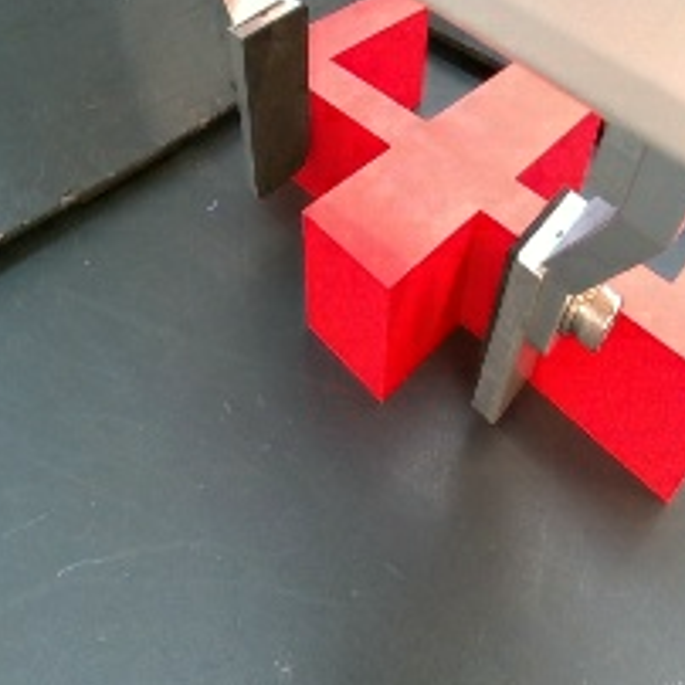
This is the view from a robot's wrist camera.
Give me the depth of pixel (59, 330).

0.152 m.

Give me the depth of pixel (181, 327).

0.153 m.

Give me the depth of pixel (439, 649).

0.106 m.

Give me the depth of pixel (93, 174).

0.175 m.

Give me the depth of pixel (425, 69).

0.239 m.

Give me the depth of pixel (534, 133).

0.171 m.

